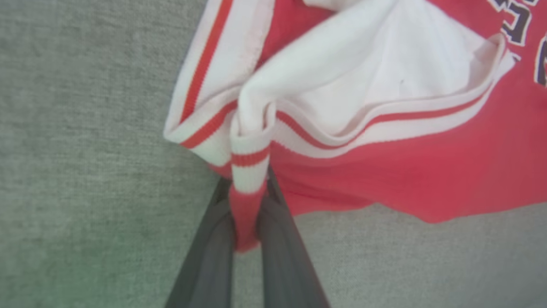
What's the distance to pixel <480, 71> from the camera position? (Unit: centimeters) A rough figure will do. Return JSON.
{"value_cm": 12}
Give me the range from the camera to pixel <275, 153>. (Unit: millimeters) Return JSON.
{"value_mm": 92}
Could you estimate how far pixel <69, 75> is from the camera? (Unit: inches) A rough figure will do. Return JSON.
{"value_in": 3}
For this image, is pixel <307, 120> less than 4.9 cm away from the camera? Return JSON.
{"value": false}
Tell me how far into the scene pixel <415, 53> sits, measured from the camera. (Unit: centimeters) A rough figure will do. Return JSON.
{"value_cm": 11}
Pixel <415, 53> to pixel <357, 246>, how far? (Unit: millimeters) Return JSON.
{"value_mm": 90}
